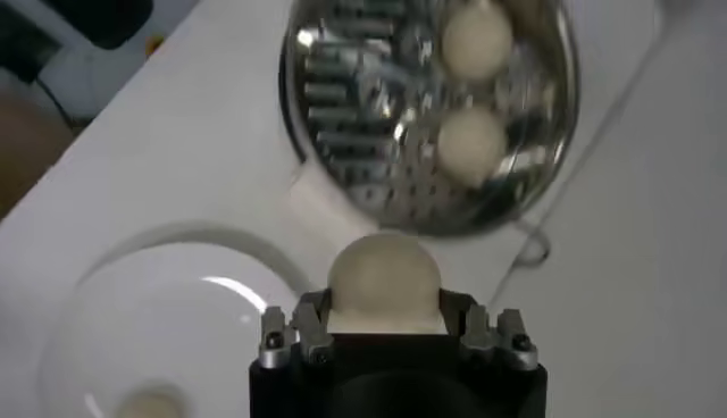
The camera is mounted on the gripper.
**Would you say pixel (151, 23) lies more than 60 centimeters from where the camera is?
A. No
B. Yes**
B

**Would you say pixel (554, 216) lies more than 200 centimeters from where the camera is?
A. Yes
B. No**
B

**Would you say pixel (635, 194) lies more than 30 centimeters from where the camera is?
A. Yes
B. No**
A

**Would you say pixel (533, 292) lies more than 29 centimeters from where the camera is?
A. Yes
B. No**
A

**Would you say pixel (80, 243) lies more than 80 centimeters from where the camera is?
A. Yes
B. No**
B

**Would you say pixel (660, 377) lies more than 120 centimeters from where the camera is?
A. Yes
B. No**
B

